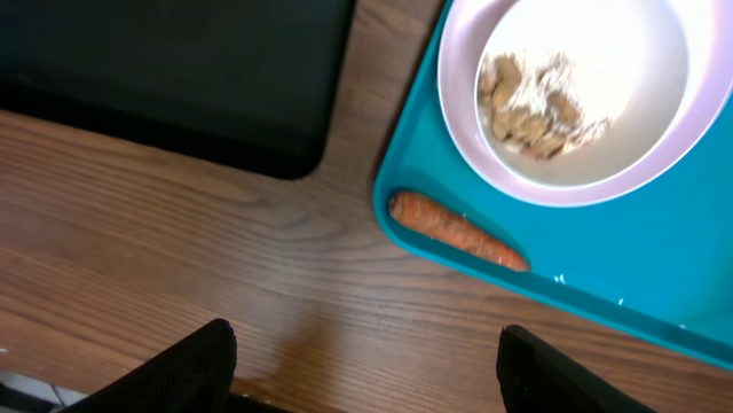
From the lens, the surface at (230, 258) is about 31.3 cm away.
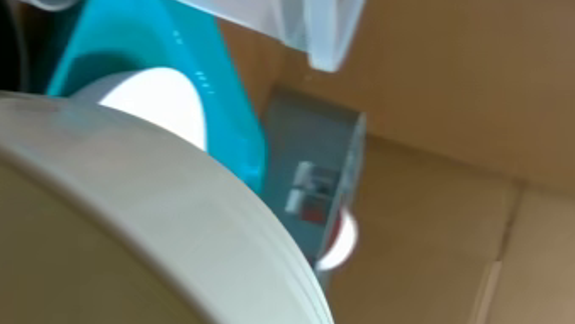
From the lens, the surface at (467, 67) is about 77.3 cm away.
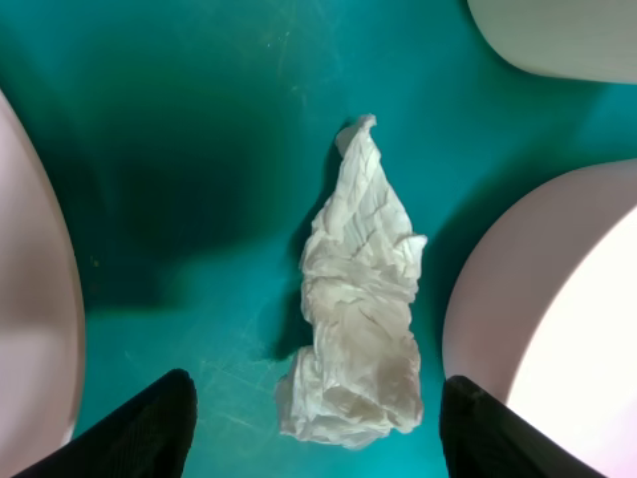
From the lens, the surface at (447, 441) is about 9.1 cm away.
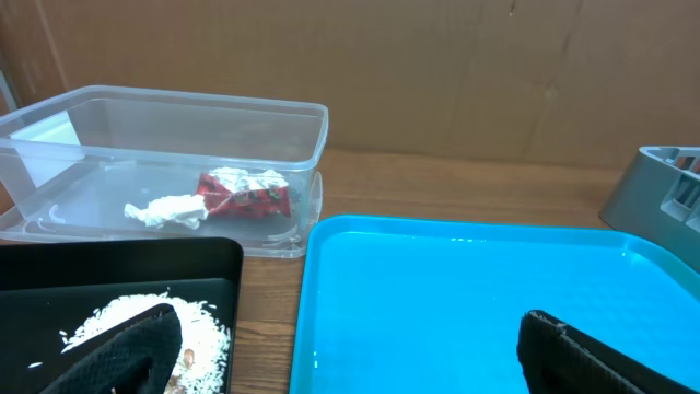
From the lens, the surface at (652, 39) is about 53.5 cm away.
